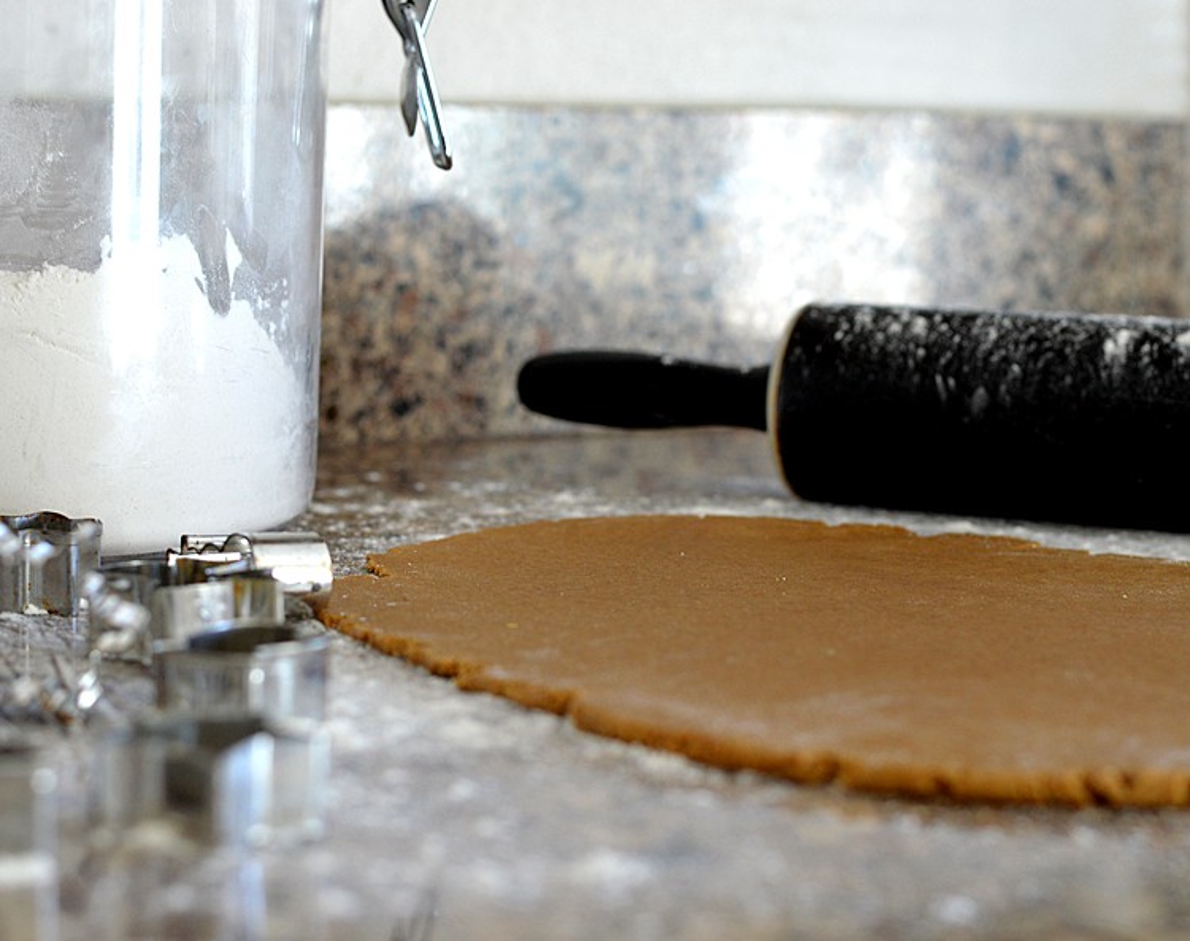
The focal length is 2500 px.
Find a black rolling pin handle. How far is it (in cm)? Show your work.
Pixel: (641, 391)
Opposite edges: (518, 381), (765, 400)
Span in pixels = √((765 - 518)² + (400 - 381)²) = 248 px
Real span ≈ 10.3 cm
Distance = focal length · real span / span in pixels = 2500 · 10.3 / 248 = 103.8 cm
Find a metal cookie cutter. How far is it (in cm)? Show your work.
Pixel: (213, 781)
Opposite edges: (92, 781), (327, 778)
Span in pixels = √((327 - 92)² + (781 - 778)²) = 235 px
Real span ≈ 5.1 cm
Distance = focal length · real span / span in pixels = 2500 · 5.1 / 235 = 54.3 cm
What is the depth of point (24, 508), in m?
0.76
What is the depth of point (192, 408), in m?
0.78
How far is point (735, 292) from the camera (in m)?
1.31
